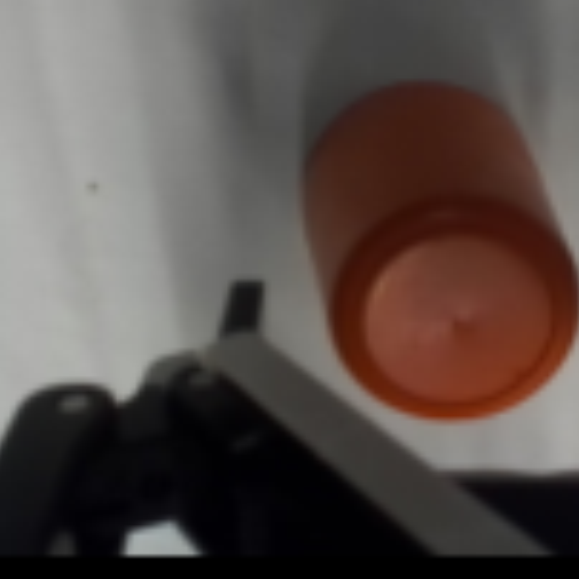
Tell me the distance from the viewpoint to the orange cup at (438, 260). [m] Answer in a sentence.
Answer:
The camera is separated from the orange cup at (438, 260) by 0.150 metres.
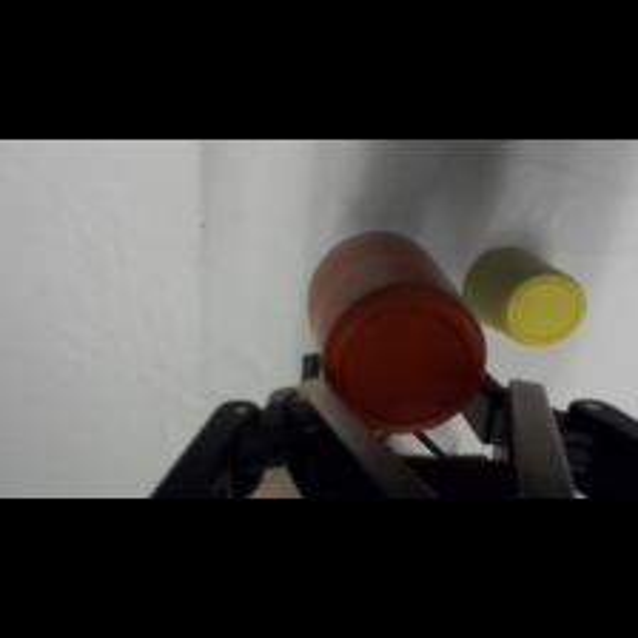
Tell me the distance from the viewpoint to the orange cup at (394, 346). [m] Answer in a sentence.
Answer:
The camera is separated from the orange cup at (394, 346) by 0.120 metres.
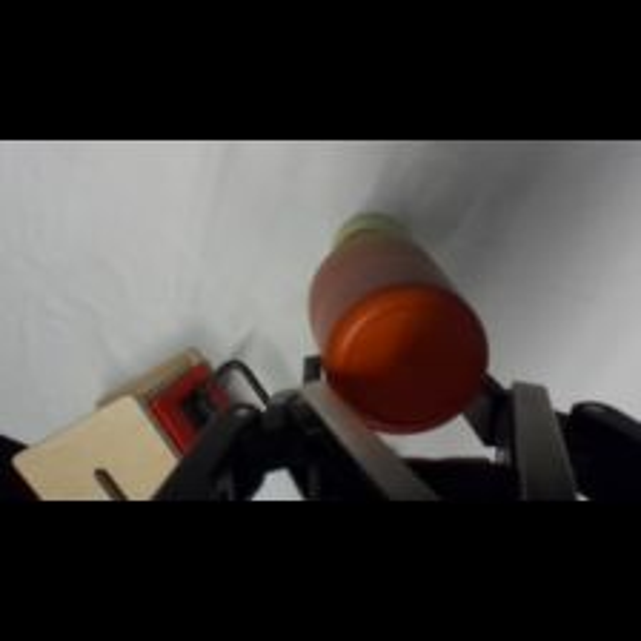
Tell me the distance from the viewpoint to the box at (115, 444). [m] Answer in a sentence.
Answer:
The camera is separated from the box at (115, 444) by 0.289 metres.
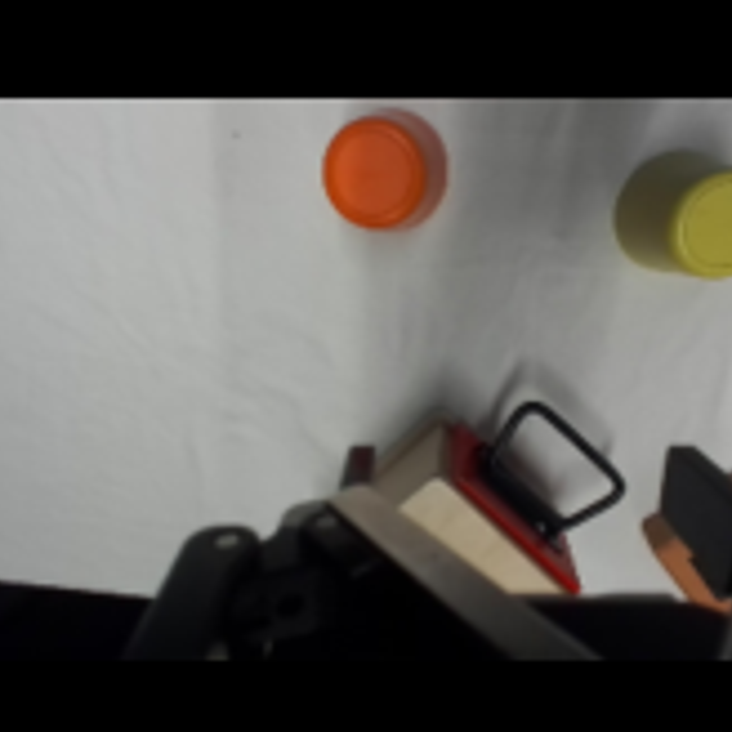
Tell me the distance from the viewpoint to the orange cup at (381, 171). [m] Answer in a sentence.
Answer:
The camera is separated from the orange cup at (381, 171) by 0.301 metres.
